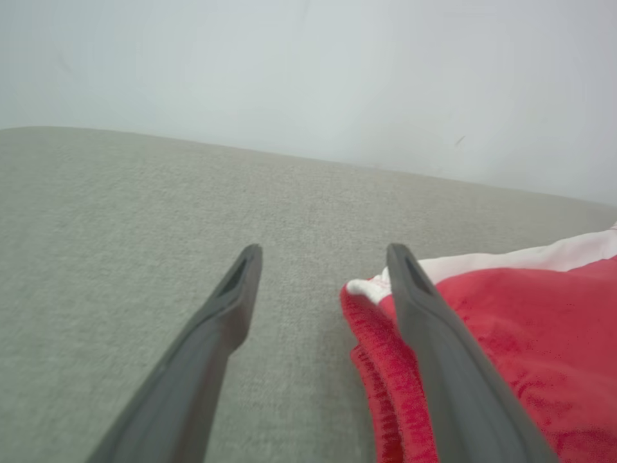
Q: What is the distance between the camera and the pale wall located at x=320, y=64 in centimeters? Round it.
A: Around 45 cm
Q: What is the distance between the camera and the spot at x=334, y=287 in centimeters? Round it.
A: Around 19 cm
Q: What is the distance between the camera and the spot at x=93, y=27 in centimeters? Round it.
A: Around 43 cm
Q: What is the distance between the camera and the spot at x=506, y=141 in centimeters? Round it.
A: Around 50 cm
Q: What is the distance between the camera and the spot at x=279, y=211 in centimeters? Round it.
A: Around 25 cm
